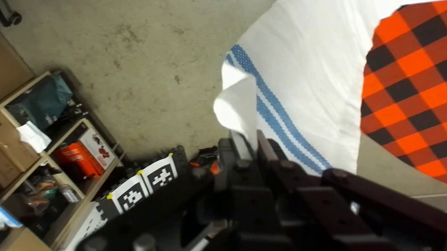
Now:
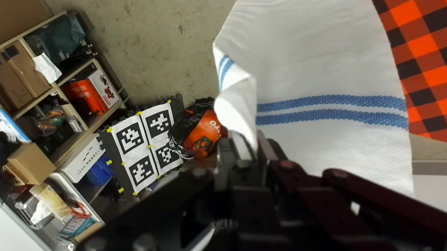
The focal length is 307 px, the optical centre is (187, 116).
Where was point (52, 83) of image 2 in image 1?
[40, 152]
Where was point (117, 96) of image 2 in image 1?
[112, 154]
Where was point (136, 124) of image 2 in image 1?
[138, 184]
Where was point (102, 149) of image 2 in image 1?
[103, 220]
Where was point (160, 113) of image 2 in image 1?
[163, 169]
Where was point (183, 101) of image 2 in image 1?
[186, 153]
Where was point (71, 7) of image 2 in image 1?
[54, 65]
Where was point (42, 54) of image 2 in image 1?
[28, 122]
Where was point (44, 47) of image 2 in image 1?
[29, 114]
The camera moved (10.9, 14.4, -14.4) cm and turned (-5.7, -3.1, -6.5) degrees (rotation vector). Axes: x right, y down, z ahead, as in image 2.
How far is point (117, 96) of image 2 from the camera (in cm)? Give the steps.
Same point in image 1: (112, 154)
Lens distortion: small
With the camera's turn undone = (112, 154) rotated by (5.7, 3.1, 6.5) degrees = (128, 115)
Parallax in y = 115 - 96 = 19 px
Pixels from centre = 115 - 116 = -1 px
Depth = (focal length * move down - pixels from centre * move ahead) / parallax = (307 * 14.4 - (-1) * (-14.4)) / 19 = (4420.8 - 14.4) / 19 = 4406.4 / 19 = 231.9 cm
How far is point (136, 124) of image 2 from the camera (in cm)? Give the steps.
Same point in image 1: (138, 184)
Lens distortion: small
With the camera's turn undone = (138, 184) rotated by (5.7, 3.1, 6.5) degrees = (150, 147)
Parallax in y = 147 - 124 = 23 px
Pixels from centre = 147 - 116 = 31 px
Depth = (focal length * move down - pixels from centre * move ahead) / parallax = (307 * 14.4 - 31 * (-14.4)) / 23 = (4420.8 - (-446.4)) / 23 = 4867.2 / 23 = 211.6 cm
